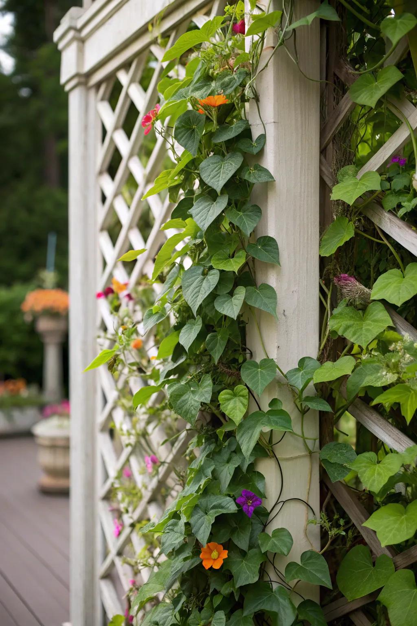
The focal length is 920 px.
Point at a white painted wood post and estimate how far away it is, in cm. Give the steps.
Pixel: (81, 324)
Edges: (77, 9), (86, 622)
Apparent size = sqrt((86 - 77)^2 + (622 - 9)^2) = 613 px
Physical size ≈ 180.5 cm
Depth = focal length * physical size / apparent size = 920 * 180.5 / 613 = 270.9 cm
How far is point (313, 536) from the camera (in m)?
1.930
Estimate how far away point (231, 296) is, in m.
1.879
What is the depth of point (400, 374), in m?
1.769
